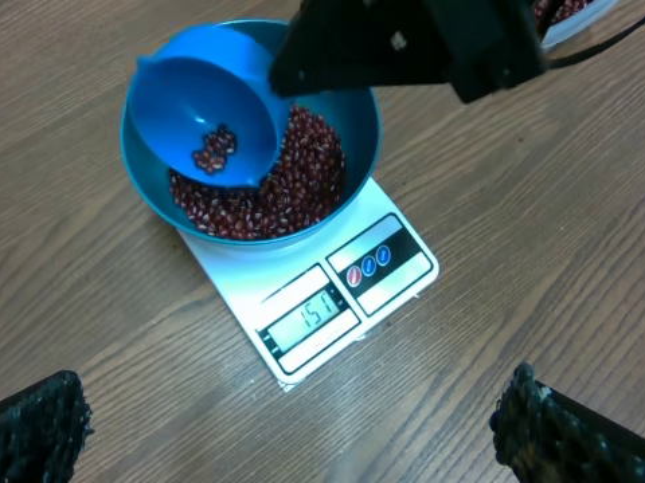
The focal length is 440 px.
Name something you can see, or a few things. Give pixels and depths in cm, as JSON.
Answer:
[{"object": "small blue scoop", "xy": [204, 106], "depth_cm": 24.1}, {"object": "blue bowl", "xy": [364, 141], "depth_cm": 30.4}]

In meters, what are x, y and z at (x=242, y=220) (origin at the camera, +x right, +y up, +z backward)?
(-0.056, 0.014, -0.299)

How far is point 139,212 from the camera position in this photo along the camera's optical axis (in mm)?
359

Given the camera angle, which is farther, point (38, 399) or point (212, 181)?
point (212, 181)

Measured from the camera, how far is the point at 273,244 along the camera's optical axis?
10.07 inches

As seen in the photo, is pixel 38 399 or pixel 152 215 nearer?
pixel 38 399

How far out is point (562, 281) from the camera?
1.195ft

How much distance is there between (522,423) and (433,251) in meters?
0.278

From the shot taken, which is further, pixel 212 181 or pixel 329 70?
pixel 212 181

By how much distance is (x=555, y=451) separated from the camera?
0.266 ft

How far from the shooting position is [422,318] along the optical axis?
34.5 cm

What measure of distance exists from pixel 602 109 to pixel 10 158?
0.547 meters

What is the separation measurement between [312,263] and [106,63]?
0.286 meters

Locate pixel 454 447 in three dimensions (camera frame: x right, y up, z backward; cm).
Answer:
(9.4, -14.7, -31.5)

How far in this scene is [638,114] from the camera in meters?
0.428

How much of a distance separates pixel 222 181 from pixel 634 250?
347 mm

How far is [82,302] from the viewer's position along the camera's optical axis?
33.0cm

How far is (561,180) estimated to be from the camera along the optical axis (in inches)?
15.62
